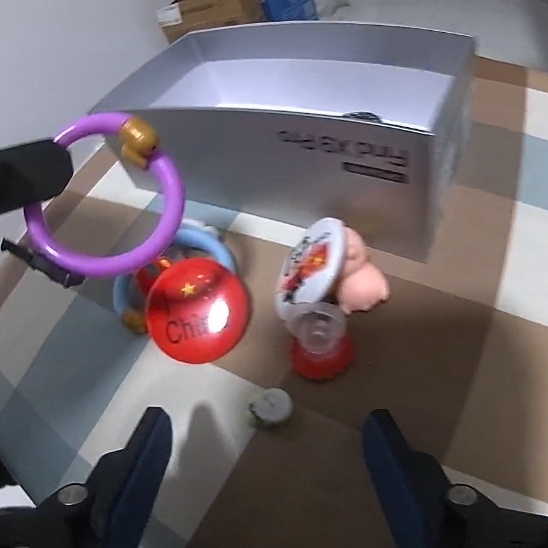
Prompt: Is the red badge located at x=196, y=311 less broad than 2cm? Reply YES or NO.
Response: NO

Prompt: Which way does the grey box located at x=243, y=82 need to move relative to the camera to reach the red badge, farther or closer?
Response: Closer

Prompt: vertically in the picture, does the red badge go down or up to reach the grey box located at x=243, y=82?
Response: Up

